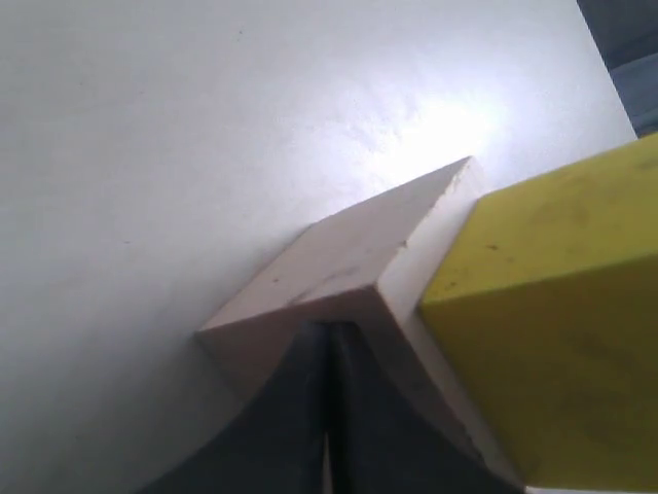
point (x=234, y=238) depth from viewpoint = 19 centimeters
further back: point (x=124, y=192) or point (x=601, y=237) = point (x=124, y=192)
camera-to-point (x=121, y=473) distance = 14 centimeters
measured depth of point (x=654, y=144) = 13 centimeters
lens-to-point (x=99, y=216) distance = 16 centimeters
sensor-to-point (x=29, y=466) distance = 13 centimeters
